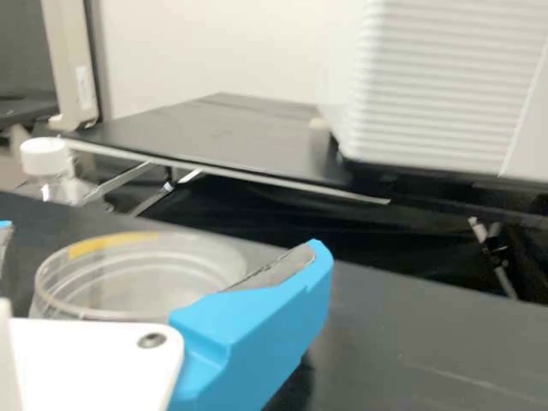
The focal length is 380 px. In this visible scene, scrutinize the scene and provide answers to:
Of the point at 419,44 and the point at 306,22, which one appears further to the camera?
the point at 306,22

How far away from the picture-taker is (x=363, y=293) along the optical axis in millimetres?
215

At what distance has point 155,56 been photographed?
1038 mm

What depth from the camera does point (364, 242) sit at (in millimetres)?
635

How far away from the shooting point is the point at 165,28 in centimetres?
100.3

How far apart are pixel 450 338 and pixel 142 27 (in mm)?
1070

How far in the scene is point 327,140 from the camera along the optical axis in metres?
0.57

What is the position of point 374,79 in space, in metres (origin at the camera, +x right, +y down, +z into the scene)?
(0.079, -0.098, 0.302)

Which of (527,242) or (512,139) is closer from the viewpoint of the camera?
(512,139)

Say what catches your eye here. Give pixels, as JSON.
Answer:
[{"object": "dish", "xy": [138, 276]}]

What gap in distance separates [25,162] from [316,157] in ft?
1.04

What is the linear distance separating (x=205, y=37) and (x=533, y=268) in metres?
0.87

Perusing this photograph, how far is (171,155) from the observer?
446 mm

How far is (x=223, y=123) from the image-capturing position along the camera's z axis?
617mm

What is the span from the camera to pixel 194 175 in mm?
789

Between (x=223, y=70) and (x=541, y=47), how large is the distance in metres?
0.83

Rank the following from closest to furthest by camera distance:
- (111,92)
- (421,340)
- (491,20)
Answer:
(421,340) → (491,20) → (111,92)

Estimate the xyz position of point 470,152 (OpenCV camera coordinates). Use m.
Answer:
(0.160, -0.042, 0.316)
